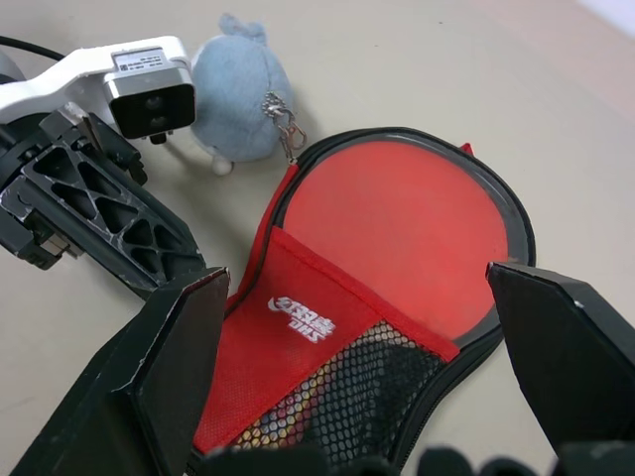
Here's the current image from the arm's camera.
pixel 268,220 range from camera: 245mm
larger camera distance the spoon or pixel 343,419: No spoon visible
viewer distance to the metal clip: 253mm
